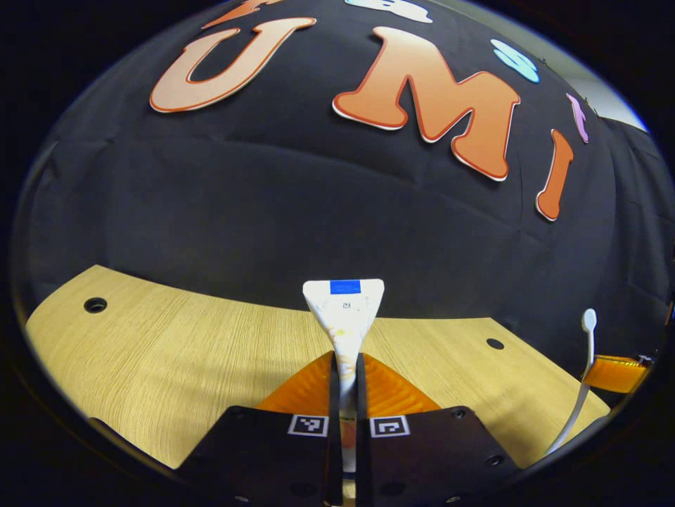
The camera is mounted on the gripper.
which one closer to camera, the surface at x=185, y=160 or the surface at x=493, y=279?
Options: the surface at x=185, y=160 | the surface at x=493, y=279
the surface at x=185, y=160
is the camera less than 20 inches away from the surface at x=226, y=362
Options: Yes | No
Yes
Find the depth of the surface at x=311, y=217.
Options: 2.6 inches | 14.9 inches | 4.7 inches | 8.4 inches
14.9 inches
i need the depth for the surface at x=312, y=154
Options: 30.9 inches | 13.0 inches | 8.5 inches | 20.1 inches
13.0 inches
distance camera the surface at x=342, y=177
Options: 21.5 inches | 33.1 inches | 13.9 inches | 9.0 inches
13.9 inches
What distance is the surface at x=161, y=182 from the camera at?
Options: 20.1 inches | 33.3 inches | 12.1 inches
12.1 inches
